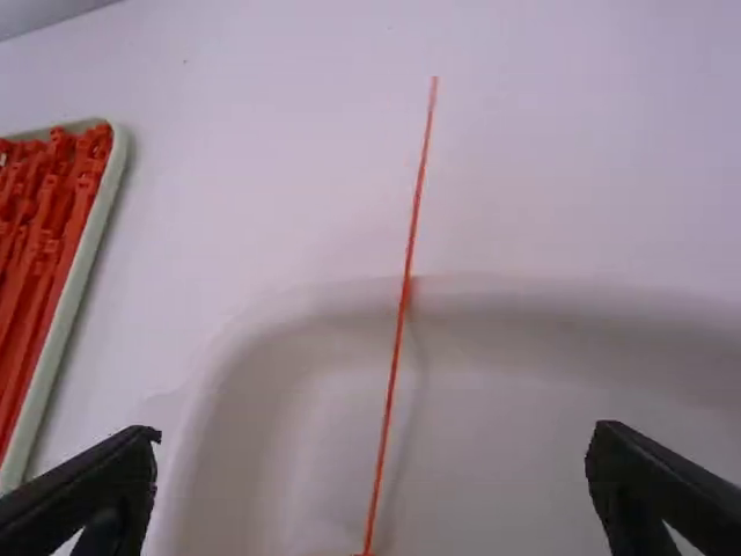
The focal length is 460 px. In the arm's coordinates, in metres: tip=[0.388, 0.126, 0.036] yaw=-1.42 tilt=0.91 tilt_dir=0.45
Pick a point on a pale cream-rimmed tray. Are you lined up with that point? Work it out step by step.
Pale cream-rimmed tray: pixel (67, 297)
Spot straight below the gripper: (448, 459)
Offset right in the picture ≈ -0.197 m
Offset up in the picture ≈ 0.083 m
Picture right, in the arm's axes = (cos(yaw), sin(yaw)) = (cos(-1.42), sin(-1.42)) = (0.150, -0.989)
Picture up, in the arm's axes = (-sin(yaw), cos(yaw)) = (0.989, 0.150)
Move = offset right · picture right + offset up · picture up = -0.197 · (0.150, -0.989) + 0.083 · (0.989, 0.150) = (0.053, 0.207) m
Target = tip + move = (0.388, 0.126) + (0.053, 0.207) = (0.441, 0.333) m
Distance to move = √(0.053² + 0.207²) = 0.214 m
Lined up (within 0.02 m)? 0.214 ≥ 0.02, so no
